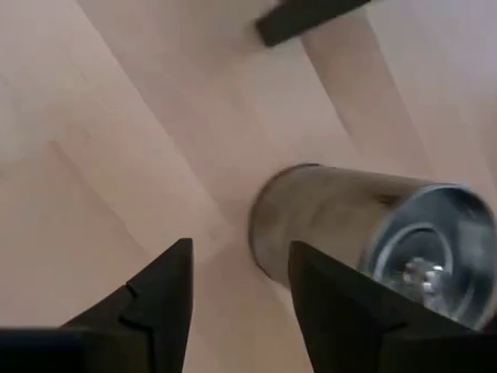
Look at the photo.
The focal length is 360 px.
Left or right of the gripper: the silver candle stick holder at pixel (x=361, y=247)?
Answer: right
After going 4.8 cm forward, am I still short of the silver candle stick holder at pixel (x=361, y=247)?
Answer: No
